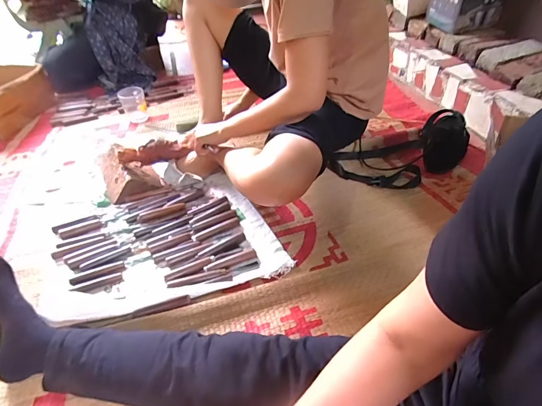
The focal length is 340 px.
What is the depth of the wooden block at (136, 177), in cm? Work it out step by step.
Edge pixels: (106, 195), (159, 175)
Actual span ≈ 15.8 cm
Apparent span = √((159 − 106)² + (195 − 175)²) = 57 px
Distance = focal length × actual span / apparent span = 340 × 15.8 / 57 = 94.2 cm
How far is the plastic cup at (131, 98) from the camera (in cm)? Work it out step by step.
Edge pixels: (117, 97), (145, 97)
Actual span ≈ 9.9 cm
Apparent span = 145 − 117 = 28 px
Distance = focal length × actual span / apparent span = 340 × 9.9 / 28 = 120.2 cm
